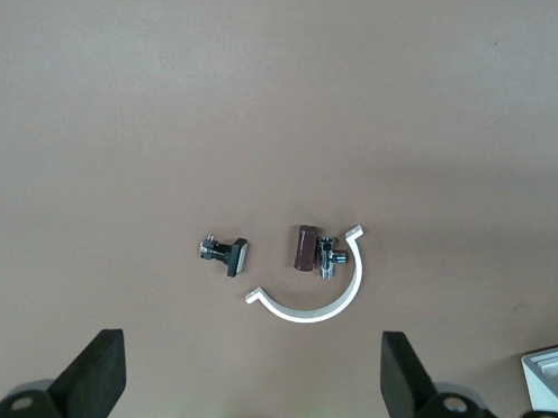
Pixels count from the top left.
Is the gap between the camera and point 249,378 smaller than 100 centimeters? Yep.
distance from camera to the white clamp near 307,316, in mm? ~657 millimeters.
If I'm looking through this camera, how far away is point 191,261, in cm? ~65.3 centimeters.
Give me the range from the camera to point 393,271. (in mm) ~646 millimeters.
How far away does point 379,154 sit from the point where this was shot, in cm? ~60.6 centimeters.
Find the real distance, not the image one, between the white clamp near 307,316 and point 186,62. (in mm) ~404 millimeters.
